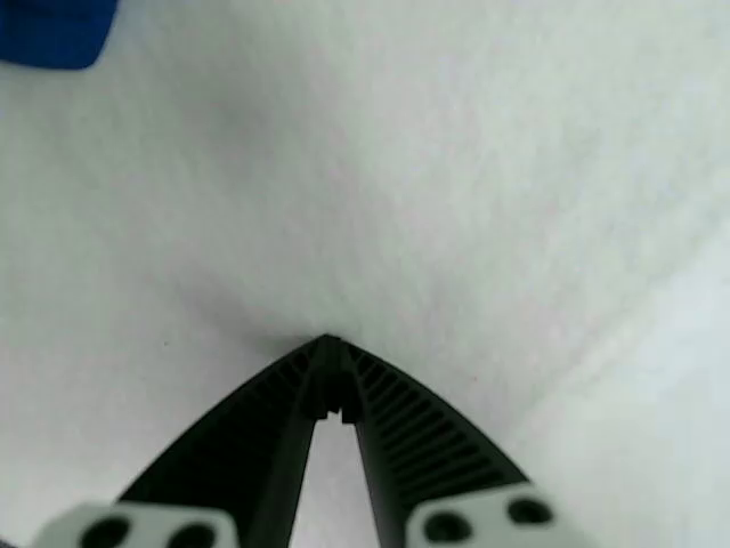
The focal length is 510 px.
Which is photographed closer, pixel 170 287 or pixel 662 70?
pixel 662 70

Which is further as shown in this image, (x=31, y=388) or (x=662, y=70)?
(x=31, y=388)

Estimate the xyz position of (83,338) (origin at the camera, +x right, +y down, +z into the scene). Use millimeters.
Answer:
(-66, 15, 121)

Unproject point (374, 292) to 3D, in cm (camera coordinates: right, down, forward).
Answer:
(0.2, 0.4, 11.3)

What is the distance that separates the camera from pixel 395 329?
0.116 meters

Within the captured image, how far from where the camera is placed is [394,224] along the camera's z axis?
0.109 m

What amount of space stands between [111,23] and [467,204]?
0.076m

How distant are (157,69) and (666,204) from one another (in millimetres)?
103

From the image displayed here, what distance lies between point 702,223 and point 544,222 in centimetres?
3.1

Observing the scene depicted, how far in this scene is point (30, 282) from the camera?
0.382 ft

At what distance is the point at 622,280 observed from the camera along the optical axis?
110 mm

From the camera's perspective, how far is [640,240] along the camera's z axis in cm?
10.7

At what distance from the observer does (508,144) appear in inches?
3.94

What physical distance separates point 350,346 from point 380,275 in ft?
0.059

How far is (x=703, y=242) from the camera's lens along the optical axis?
106mm

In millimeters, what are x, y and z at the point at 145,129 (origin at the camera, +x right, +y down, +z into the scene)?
(-44, -29, 103)

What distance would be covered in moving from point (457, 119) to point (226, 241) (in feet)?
0.179

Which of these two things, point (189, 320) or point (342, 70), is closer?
point (342, 70)

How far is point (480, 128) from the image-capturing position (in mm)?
99

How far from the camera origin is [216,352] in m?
0.122
